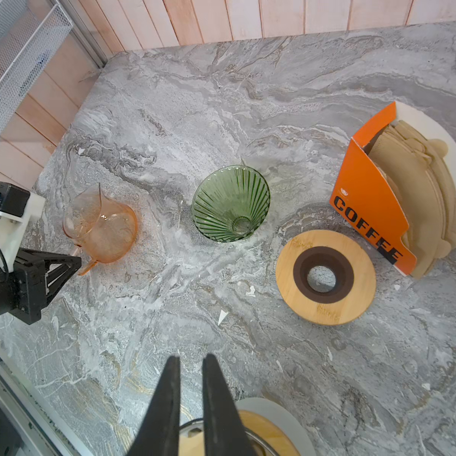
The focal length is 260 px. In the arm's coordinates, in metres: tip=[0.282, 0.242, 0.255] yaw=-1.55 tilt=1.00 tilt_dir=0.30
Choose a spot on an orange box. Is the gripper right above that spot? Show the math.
Orange box: at (363, 198)
Going straight down, the gripper lands at: (187, 369)
Gap right in the picture ~ 0.120 m
Gap up in the picture ~ 0.140 m
Picture right, in the arm's axes = (cos(yaw), sin(yaw)) = (cos(-1.55), sin(-1.55)) = (0.021, -1.000)
Picture up, in the arm's axes = (-sin(yaw), cos(yaw)) = (1.000, 0.021)
Move = gap right * picture right + gap up * picture up = 0.120 * (0.021, -1.000) + 0.140 * (1.000, 0.021) = (0.143, -0.117) m
Goal = tip + move = (0.282, 0.242) + (0.143, -0.117) = (0.425, 0.125) m
Distance to move = sqrt(0.143**2 + (-0.117)**2) = 0.185 m
Lined up (within 0.02 m)? 0.185 >= 0.02, so no
